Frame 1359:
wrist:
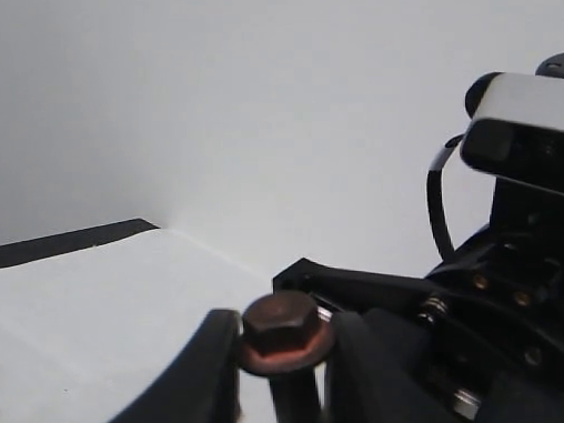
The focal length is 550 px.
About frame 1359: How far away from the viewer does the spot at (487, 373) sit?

~0.164 meters

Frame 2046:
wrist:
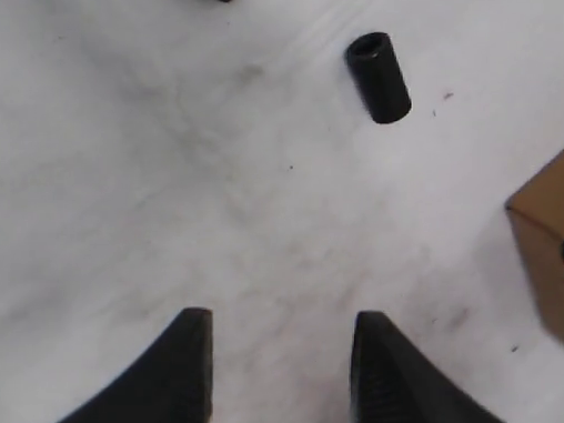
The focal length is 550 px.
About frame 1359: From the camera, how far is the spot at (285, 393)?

~0.105 meters

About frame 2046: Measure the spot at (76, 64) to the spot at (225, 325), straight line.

~0.135 meters

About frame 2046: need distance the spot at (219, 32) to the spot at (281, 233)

~0.094 meters

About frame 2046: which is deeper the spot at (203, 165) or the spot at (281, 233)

the spot at (281, 233)

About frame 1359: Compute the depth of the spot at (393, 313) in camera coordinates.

~0.176 meters

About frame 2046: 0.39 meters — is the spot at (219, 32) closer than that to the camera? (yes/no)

yes

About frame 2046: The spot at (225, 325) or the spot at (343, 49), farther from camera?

the spot at (225, 325)

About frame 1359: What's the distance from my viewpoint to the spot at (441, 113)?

~0.668 meters

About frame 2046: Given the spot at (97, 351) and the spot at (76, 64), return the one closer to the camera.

the spot at (76, 64)

